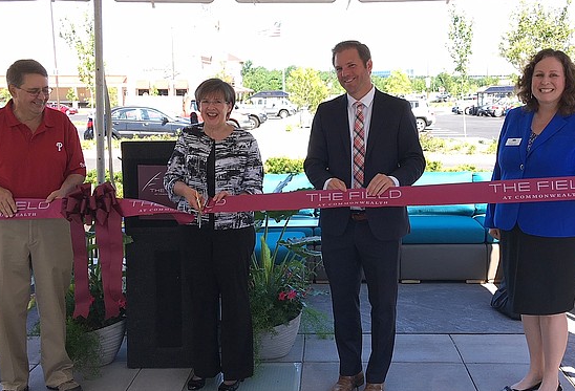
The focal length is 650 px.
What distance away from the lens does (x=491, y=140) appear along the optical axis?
947 inches

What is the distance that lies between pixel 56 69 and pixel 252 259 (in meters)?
2.05

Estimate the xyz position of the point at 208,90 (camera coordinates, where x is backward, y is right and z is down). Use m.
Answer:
(-3.61, -0.44, -0.58)

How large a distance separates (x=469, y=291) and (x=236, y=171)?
10.6 feet

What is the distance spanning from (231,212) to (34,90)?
128 centimetres

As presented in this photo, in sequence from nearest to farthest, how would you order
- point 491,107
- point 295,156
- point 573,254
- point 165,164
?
point 573,254 < point 165,164 < point 295,156 < point 491,107

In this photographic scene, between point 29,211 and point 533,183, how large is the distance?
2766 mm

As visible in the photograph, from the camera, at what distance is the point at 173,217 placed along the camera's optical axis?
4299 millimetres

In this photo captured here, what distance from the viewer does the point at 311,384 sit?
13.4ft

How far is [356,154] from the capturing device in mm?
3660

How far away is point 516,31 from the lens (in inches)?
583

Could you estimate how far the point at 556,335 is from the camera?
11.8 feet

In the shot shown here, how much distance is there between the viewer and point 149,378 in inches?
167

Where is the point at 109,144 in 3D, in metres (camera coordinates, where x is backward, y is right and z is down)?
(-4.82, -1.31, -0.38)

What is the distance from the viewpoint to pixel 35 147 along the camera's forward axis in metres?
3.72

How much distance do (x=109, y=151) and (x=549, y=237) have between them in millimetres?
3309

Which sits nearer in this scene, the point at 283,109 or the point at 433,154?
the point at 433,154

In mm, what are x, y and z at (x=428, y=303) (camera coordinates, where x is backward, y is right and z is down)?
(-5767, 1250, 958)

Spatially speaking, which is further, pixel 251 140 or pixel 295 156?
pixel 295 156

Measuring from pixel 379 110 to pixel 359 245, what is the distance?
753 millimetres

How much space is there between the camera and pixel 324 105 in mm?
3737

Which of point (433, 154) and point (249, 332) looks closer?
point (249, 332)

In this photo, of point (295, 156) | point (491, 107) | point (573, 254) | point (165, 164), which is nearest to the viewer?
point (573, 254)
